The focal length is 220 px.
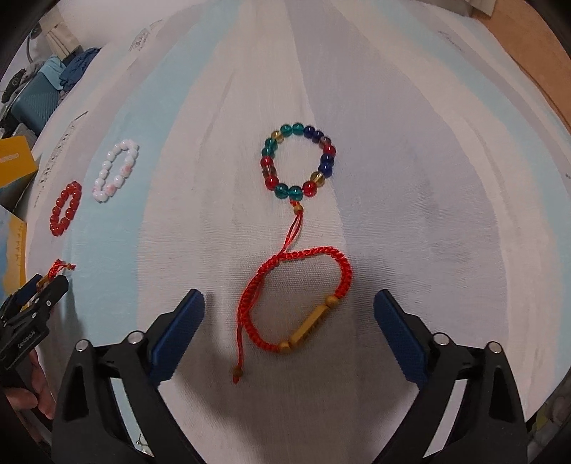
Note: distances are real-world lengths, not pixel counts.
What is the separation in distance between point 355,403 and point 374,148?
186 mm

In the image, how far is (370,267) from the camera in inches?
5.10

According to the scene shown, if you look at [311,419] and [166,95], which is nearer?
[311,419]

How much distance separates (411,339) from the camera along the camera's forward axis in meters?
0.069

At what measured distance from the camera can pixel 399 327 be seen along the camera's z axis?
8.0 centimetres

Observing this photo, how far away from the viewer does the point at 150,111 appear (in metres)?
0.212

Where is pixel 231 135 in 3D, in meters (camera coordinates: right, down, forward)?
(-0.053, -0.086, 0.175)

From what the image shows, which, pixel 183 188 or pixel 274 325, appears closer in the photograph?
pixel 274 325

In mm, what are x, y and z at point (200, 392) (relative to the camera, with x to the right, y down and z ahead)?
(-60, 104, 107)

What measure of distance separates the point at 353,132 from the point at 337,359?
0.171m

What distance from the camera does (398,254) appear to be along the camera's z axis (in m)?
0.131

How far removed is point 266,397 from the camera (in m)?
0.105

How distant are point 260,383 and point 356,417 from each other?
0.215ft

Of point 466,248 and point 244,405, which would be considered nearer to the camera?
point 244,405

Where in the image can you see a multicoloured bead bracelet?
(298, 160)

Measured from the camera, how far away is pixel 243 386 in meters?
0.108

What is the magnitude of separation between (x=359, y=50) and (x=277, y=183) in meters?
0.292

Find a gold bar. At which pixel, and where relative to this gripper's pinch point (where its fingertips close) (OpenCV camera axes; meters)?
(310, 325), offset (0.009, 0.014, -0.017)

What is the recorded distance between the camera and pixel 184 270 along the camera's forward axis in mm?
135
